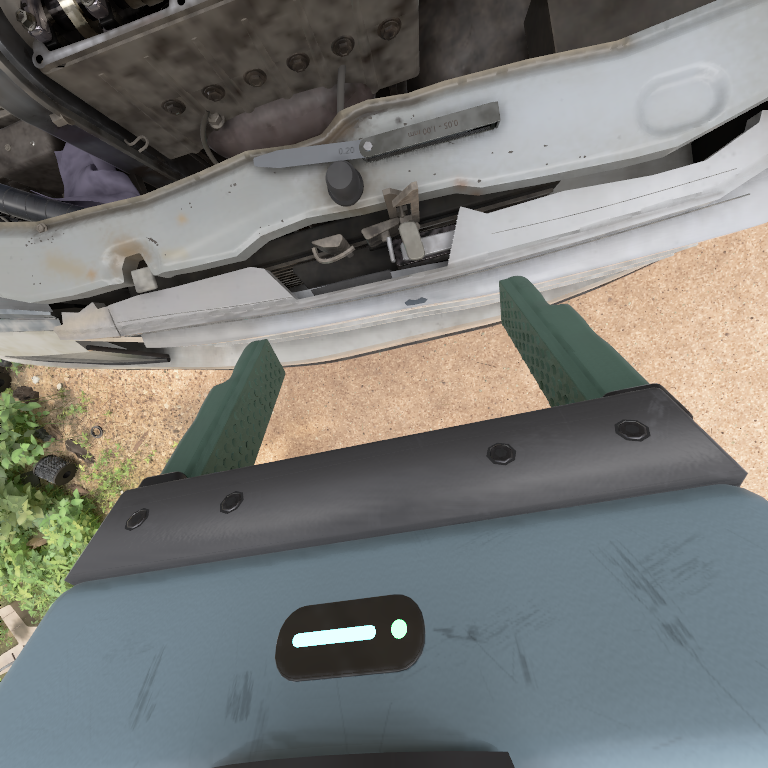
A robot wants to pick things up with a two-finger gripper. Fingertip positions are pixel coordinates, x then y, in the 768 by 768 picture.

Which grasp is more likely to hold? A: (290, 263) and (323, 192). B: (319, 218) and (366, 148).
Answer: B

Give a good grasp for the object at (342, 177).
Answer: [[320, 202], [370, 168]]

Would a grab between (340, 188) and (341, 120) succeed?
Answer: No

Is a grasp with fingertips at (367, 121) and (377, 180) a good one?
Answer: Yes

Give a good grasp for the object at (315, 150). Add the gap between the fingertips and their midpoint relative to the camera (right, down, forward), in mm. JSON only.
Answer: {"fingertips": [[370, 125], [376, 176]], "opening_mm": 37, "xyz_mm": [-8, -180, 269]}

